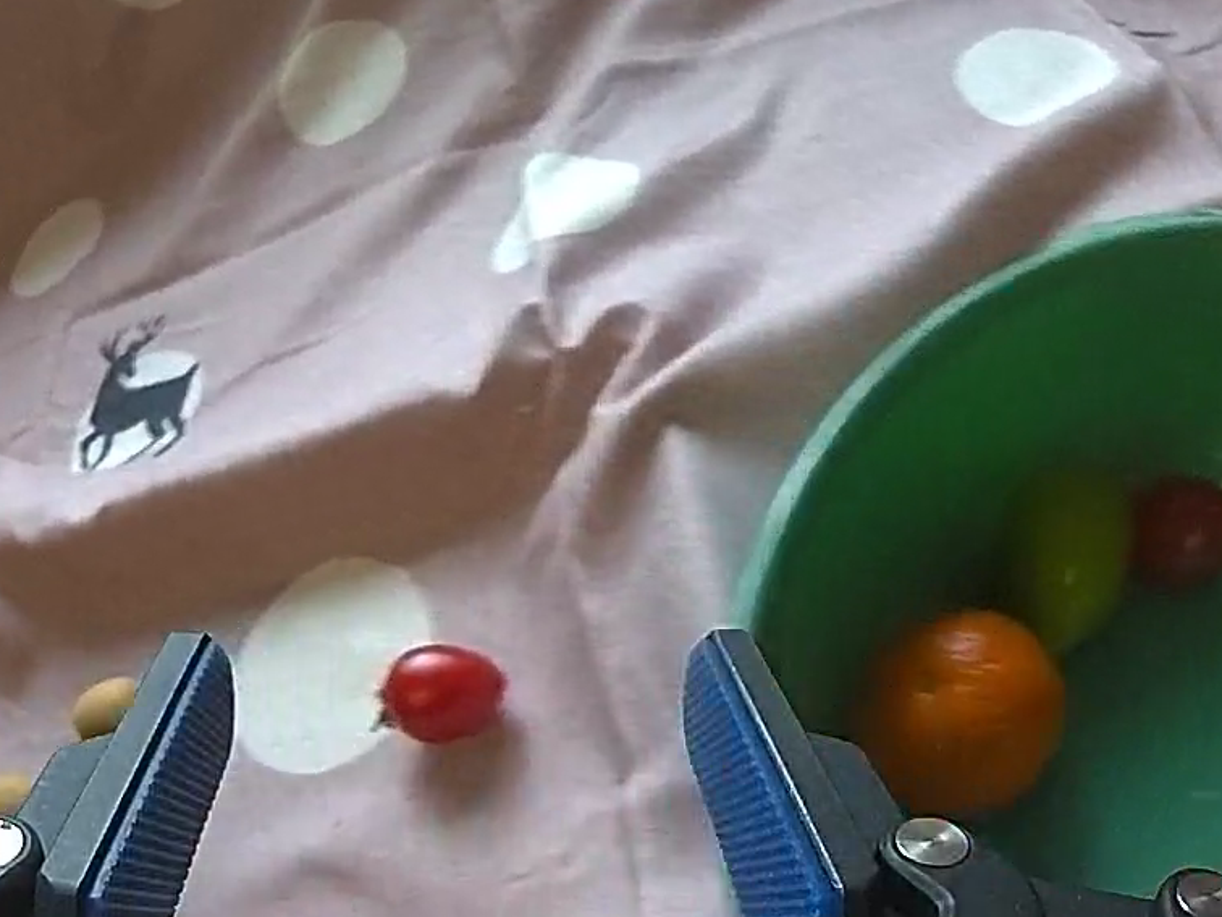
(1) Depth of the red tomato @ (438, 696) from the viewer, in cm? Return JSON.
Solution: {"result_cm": 23.7}
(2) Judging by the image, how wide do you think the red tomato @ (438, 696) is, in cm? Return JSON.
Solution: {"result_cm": 2.9}
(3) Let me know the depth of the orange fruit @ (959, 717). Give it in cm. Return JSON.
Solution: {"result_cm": 16.4}
